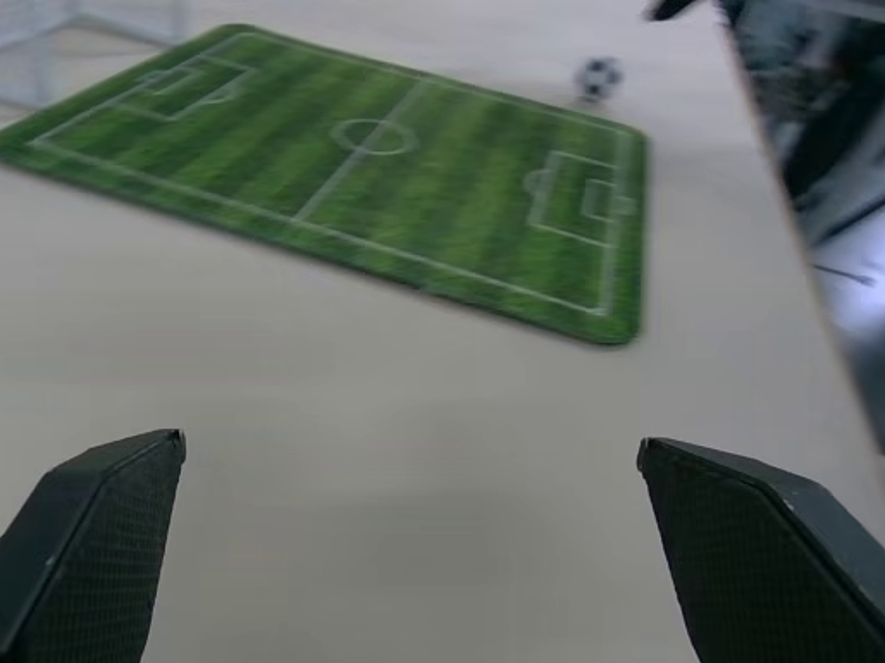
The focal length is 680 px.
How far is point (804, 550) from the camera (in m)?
0.066
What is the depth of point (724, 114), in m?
0.399
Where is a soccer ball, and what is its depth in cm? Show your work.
Pixel: (600, 76)
Edge pixels: (600, 57), (600, 100)
Size in pixels = 100 - 57 = 43 px
True size ~ 2.4 cm
Distance from the camera = focal length * true size / size in pixels = 680 * 2.4 / 43 = 38.0 cm
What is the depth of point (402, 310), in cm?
21.3
